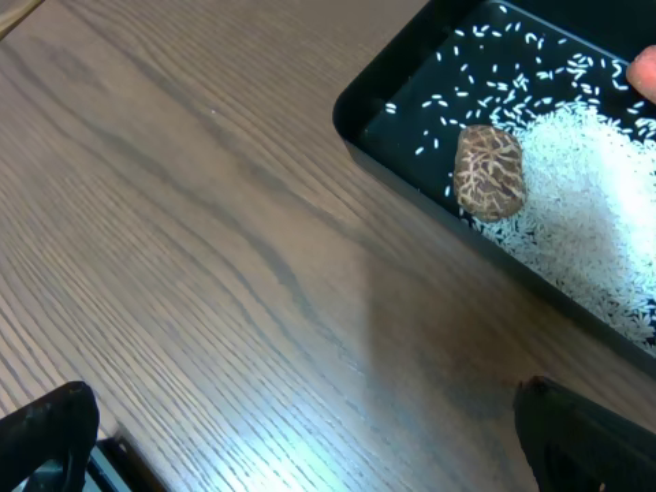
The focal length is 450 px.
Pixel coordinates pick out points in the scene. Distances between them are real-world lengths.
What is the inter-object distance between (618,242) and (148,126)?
0.337 metres

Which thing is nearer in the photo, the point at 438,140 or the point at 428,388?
the point at 428,388

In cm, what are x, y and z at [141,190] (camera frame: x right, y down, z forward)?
(-14.1, -4.2, 32.7)

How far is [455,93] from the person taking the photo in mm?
314

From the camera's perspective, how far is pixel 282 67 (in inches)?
13.54

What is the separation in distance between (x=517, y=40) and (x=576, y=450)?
1.040ft

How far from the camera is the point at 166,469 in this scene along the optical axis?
0.872 feet

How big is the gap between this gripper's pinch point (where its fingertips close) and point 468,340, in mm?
195

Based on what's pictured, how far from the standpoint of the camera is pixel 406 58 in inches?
12.02

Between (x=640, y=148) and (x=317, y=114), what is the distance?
0.211 m

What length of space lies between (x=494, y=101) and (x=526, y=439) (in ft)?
0.870

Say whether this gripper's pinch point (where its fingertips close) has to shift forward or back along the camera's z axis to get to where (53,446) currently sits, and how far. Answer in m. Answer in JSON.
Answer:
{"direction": "back", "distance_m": 0.017}

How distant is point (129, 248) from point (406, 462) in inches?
9.16

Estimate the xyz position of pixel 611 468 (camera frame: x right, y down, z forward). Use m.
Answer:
(0.044, 0.034, 0.070)

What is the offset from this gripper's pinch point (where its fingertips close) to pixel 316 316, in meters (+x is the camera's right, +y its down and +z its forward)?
(-0.002, 0.011, 0.188)

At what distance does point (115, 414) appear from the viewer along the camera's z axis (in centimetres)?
28.0

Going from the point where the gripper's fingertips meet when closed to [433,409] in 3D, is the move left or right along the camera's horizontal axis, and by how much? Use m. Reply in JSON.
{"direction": "right", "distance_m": 0.066}

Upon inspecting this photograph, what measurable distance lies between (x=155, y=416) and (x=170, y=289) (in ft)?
0.271

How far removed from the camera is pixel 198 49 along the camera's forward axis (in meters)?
0.361

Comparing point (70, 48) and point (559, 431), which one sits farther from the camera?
point (70, 48)

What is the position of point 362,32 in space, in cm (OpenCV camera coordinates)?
(2.7, -16.5, 34.4)

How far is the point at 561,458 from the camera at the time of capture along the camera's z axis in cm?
8.4

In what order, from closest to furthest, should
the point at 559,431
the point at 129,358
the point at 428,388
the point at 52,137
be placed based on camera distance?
the point at 559,431
the point at 428,388
the point at 129,358
the point at 52,137

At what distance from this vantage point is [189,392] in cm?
27.8

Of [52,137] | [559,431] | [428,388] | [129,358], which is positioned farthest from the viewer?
[52,137]

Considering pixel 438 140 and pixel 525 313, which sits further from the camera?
pixel 438 140

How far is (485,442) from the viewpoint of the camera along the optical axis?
9.83 inches
